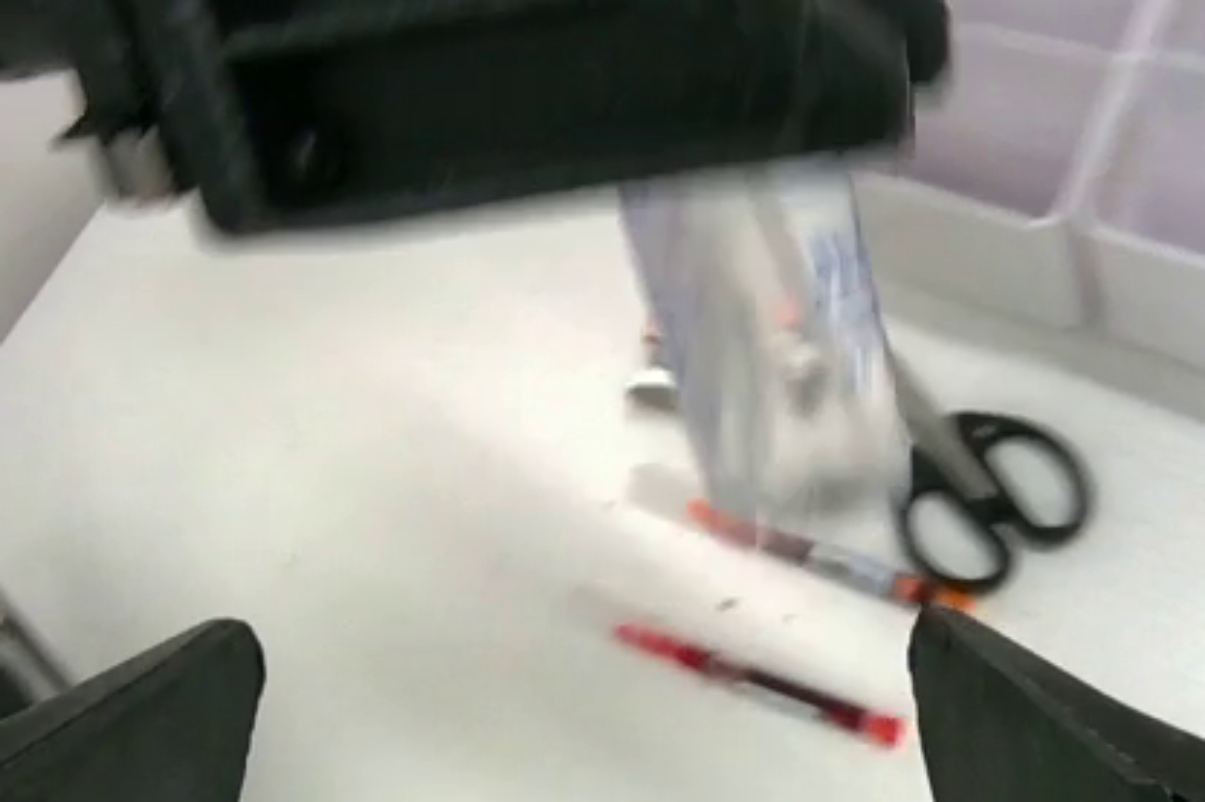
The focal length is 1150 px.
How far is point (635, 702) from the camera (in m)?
0.429
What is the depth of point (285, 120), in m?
0.142
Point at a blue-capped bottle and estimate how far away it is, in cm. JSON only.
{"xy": [754, 276], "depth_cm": 16.2}
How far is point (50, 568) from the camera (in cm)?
61.6
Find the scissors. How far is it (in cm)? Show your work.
Location: (954, 473)
Edge pixels: (922, 571), (999, 415)
Size in the image = sqrt((999 - 922)^2 + (571 - 415)^2) = 174 px
Real size ≈ 6.2 cm
Distance from the camera = focal length * real size / size in the image = 1150 * 6.2 / 174 = 41.0 cm
